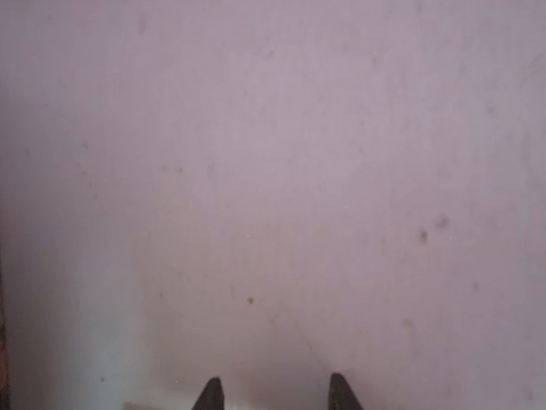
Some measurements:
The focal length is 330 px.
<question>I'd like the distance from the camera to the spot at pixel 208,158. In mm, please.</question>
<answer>about 109 mm</answer>
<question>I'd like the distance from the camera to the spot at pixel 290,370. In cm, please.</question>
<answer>about 10.3 cm</answer>
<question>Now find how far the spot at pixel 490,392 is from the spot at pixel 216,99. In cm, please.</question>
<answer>about 10.9 cm</answer>
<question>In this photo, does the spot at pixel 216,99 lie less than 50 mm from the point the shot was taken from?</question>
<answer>no</answer>
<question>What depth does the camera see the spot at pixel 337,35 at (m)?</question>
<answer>about 0.094 m</answer>
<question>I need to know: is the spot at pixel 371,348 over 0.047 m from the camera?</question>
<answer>yes</answer>
